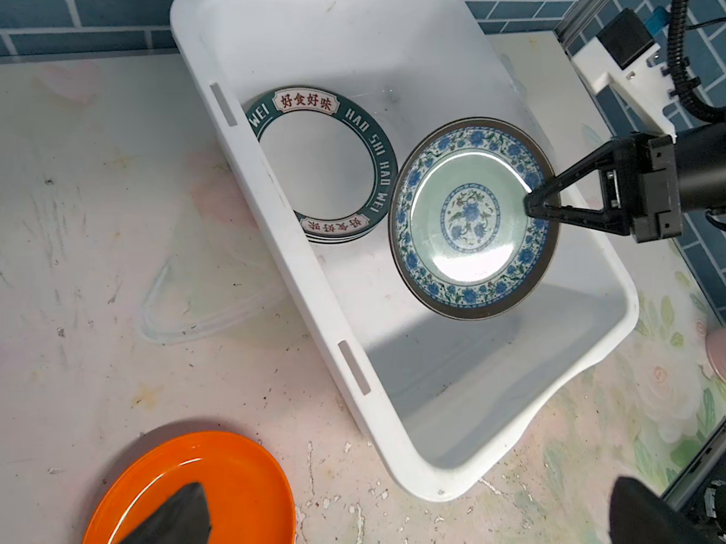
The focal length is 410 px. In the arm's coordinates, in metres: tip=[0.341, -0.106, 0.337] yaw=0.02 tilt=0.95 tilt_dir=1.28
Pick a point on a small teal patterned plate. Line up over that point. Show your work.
Small teal patterned plate: pixel (469, 248)
Where the gripper would land: (257, 472)
Error right in the picture ≈ 0.128 m
Error up in the picture ≈ 0.153 m
Picture right, in the arm's axes = (cos(yaw), sin(yaw)) = (cos(0.02), sin(0.02)) = (1.000, 0.020)
Picture up, in the arm's axes = (-sin(yaw), cos(yaw)) = (-0.020, 1.000)
Move = error right · picture right + error up · picture up = 0.128 · (1.000, 0.020) + 0.153 · (-0.020, 1.000) = (0.125, 0.156) m
New position = tip + move = (0.341, -0.106) + (0.125, 0.156) = (0.466, 0.050) m
Distance to move = √(0.125² + 0.156²) = 0.200 m
Lined up before moving (within 0.02 m)? 0.200 ≥ 0.02, so no
